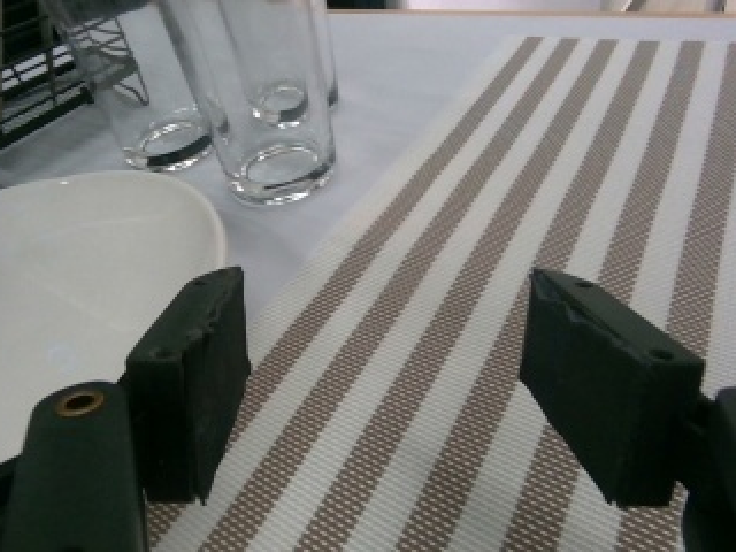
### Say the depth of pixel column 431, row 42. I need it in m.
about 0.364 meters

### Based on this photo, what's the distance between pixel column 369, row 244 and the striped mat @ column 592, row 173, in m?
about 0.104 meters

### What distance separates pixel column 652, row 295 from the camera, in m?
about 0.171 meters

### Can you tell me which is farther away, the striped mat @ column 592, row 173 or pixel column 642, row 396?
the striped mat @ column 592, row 173

